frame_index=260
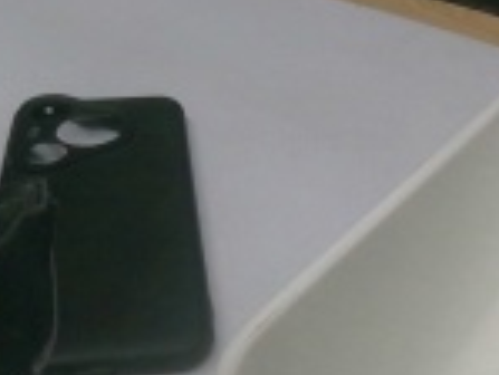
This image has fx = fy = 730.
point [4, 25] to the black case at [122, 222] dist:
226 millimetres.
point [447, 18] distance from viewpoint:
513 millimetres.
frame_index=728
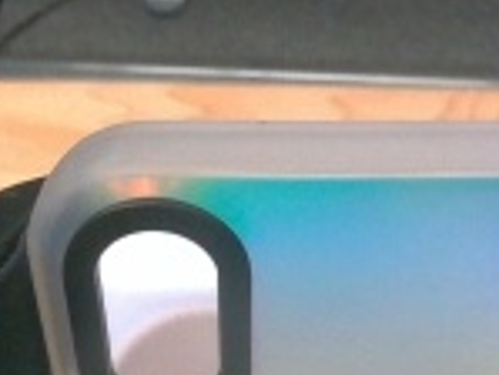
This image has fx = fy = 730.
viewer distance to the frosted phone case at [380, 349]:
74 millimetres.
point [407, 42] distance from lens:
1331 millimetres.
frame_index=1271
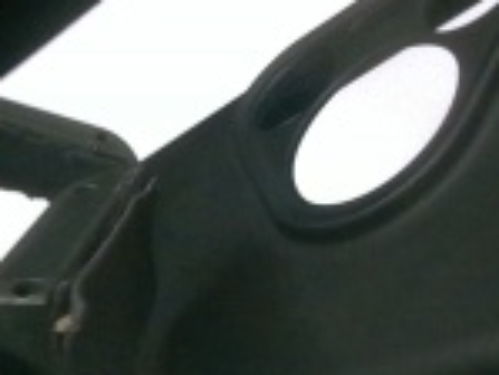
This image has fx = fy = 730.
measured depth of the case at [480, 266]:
88 millimetres.
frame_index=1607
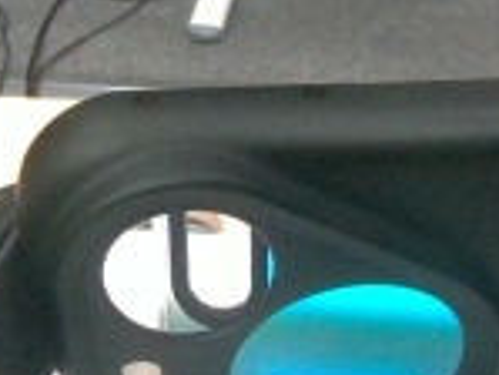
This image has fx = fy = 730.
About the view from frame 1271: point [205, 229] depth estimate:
132 millimetres.
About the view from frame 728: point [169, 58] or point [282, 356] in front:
Point [282, 356].
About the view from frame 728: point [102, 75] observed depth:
1298 millimetres.
